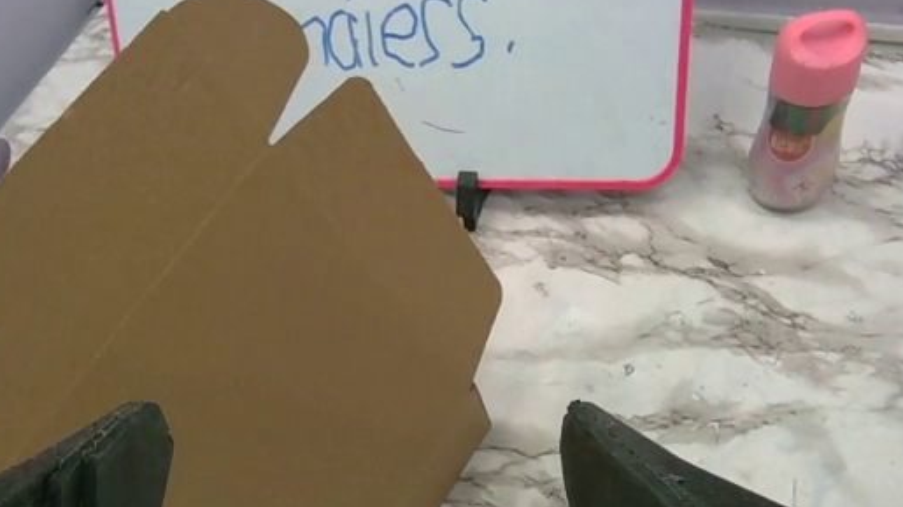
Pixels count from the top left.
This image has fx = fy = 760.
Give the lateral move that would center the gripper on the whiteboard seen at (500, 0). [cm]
Around 7.6 cm to the right.

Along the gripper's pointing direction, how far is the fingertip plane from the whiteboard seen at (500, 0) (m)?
Approx. 0.378 m.

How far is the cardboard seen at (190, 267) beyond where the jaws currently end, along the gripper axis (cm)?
8.2 cm in the pointing direction.

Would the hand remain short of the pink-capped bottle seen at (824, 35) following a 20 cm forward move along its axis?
Yes.

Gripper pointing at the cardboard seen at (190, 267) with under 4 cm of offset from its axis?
No.

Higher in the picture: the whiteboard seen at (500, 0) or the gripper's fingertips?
In the picture, the whiteboard seen at (500, 0) appears higher than the gripper's fingertips.

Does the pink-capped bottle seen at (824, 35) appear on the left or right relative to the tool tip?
Hmm, right.

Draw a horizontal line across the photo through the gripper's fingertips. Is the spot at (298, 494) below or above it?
The spot at (298, 494) appears below the gripper's fingertips in the photo.

